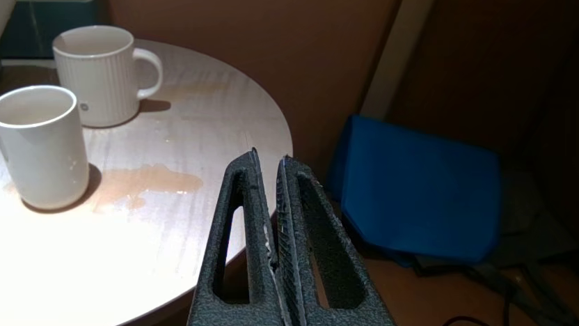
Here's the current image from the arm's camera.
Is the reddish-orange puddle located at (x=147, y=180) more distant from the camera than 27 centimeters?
yes
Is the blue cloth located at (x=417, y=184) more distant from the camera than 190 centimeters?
no
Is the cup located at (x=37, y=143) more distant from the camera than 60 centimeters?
no
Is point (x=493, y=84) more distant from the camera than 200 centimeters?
no
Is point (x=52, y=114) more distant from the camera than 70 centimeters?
no
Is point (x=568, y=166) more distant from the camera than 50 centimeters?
yes
